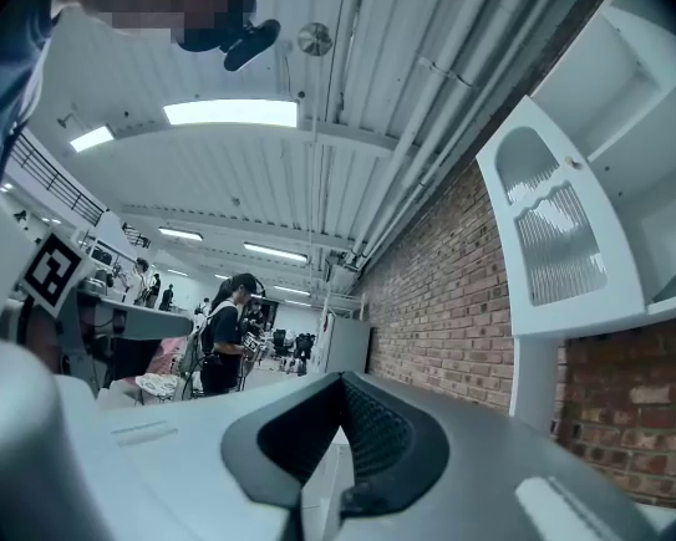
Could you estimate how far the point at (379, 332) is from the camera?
216.5 cm.

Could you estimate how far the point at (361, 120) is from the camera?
135.3 cm.

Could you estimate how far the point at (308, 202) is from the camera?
250.6 cm.

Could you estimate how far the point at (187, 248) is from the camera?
378.4 cm.

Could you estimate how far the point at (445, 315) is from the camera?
105.1 cm.

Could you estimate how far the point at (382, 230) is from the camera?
213.5 cm.

